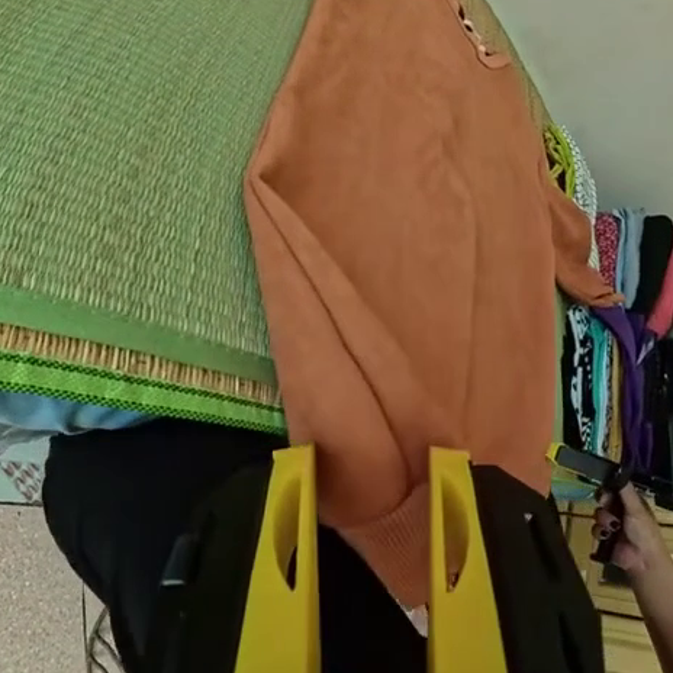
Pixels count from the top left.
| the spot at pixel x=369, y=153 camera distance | 14.3 inches |
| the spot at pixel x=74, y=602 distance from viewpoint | 23.3 inches |
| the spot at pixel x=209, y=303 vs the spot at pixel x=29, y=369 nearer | the spot at pixel x=29, y=369 |
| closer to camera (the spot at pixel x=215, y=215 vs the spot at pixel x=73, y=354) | the spot at pixel x=73, y=354 |
